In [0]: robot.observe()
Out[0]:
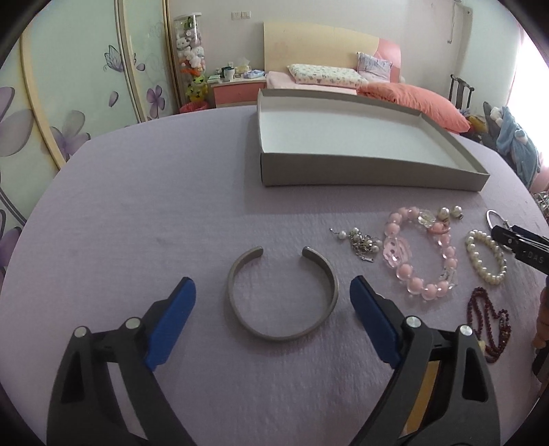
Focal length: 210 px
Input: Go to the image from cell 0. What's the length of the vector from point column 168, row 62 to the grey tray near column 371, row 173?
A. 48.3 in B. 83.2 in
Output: B
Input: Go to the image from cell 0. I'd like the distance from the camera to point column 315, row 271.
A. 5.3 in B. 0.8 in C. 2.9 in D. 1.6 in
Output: A
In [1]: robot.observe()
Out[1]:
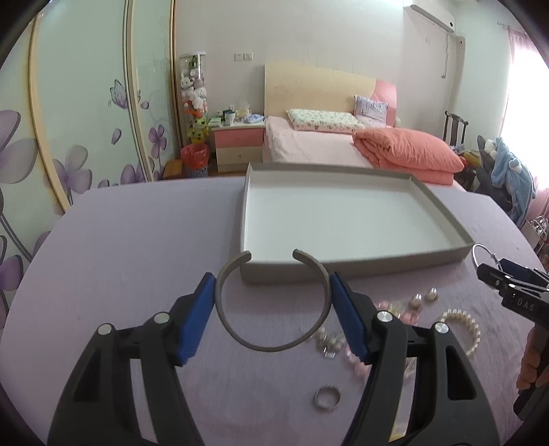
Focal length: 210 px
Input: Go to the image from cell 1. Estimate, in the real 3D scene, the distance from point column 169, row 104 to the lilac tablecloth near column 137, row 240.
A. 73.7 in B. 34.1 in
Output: A
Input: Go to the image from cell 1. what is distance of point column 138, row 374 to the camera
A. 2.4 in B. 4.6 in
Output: B
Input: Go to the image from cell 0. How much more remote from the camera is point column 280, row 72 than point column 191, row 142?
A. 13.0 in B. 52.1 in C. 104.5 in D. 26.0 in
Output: B
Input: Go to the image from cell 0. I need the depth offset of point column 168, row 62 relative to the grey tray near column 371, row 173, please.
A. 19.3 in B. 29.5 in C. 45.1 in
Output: C
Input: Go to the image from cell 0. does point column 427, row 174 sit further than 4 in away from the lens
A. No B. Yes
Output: B
